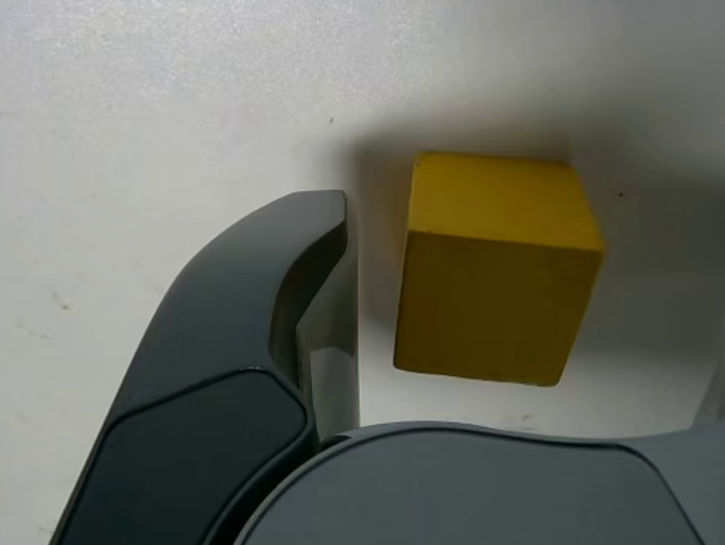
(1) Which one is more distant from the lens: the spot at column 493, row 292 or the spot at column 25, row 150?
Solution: spot at column 25, row 150
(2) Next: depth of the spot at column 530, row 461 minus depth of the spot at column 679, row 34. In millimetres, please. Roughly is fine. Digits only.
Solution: -65
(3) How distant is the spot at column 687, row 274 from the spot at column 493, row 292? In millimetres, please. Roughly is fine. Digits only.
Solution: 72
